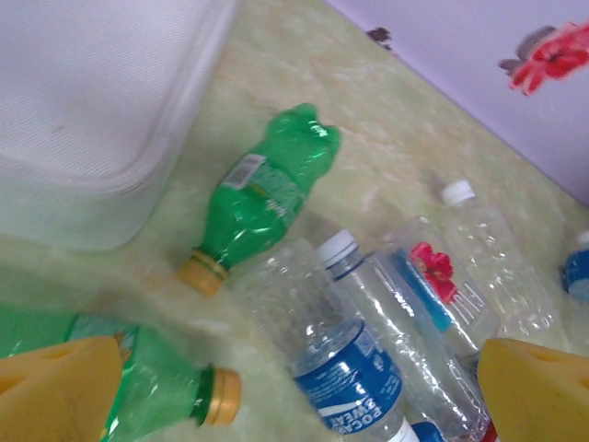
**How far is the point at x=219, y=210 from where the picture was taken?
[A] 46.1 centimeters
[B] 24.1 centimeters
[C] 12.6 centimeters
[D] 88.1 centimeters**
B

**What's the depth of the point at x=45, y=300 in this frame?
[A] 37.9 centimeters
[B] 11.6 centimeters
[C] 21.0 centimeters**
C

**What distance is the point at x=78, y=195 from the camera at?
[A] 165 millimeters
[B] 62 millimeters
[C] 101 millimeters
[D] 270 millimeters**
A

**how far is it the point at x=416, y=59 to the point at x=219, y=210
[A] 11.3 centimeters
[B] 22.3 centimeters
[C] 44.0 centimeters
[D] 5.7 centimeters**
C

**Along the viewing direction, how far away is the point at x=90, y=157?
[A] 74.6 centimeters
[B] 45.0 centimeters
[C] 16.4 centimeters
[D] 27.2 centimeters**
C

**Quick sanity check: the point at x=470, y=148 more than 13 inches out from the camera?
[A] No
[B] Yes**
B

